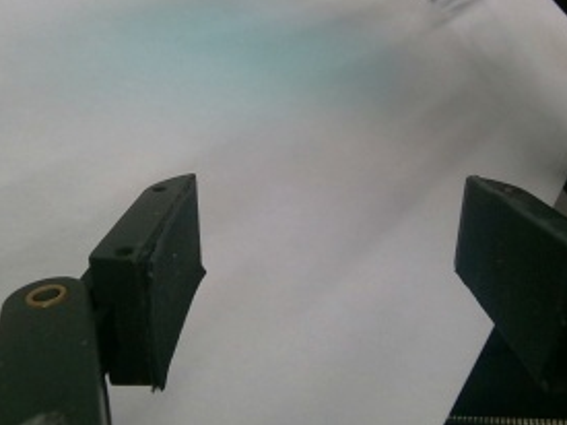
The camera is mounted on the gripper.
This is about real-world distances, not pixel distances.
Question: Measure the straight-line distance from the spot at <157, 335> to the spot at <151, 252>. Reply in plain English.
Answer: Roughly 1.4 cm in a straight line.

Question: Can you tell how far the spot at <5, 155> is from the camera? Reply in plain English.
Answer: 15.5 cm, roughly.

Question: Depth to the spot at <347, 176>, please. Reply in plain English.
Answer: Maybe 23.0 cm.

